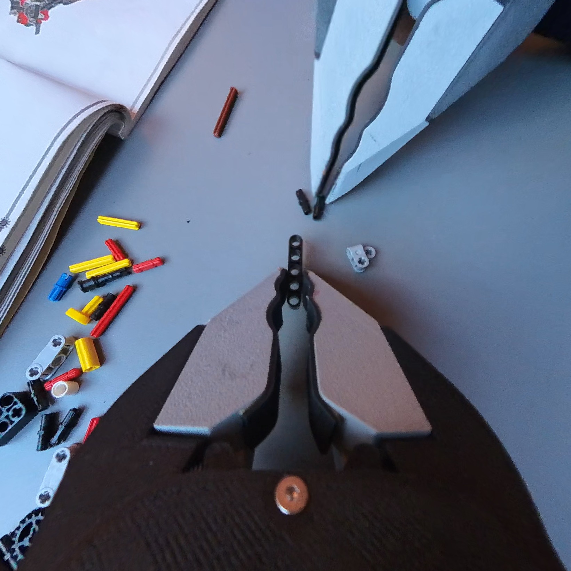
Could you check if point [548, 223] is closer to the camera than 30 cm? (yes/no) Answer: Yes.
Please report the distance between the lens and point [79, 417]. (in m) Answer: Around 0.138 m.
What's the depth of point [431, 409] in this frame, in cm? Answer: Around 6.6 cm.
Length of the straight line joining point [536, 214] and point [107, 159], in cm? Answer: Around 27.4 cm.
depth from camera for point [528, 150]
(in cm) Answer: Around 19.0 cm.
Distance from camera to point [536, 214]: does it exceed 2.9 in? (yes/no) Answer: Yes.
